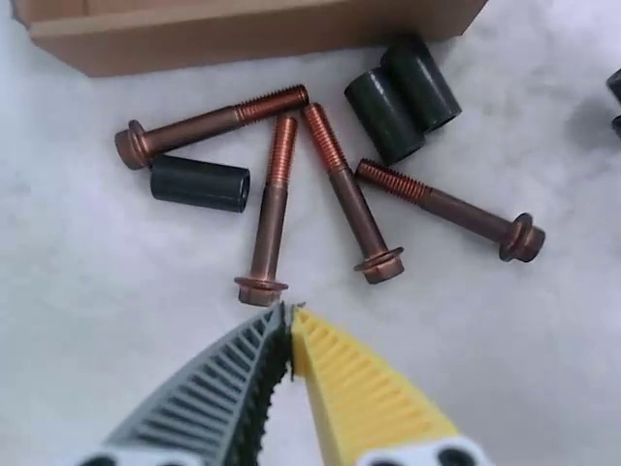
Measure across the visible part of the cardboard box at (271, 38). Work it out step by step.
True size ≈ 15.5 cm
Edge pixels: (32, 38), (447, 38)
Apparent size = 447 - 32 = 415 px
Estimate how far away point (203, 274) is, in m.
0.180
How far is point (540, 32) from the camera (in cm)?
18.8
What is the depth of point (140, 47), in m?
0.156
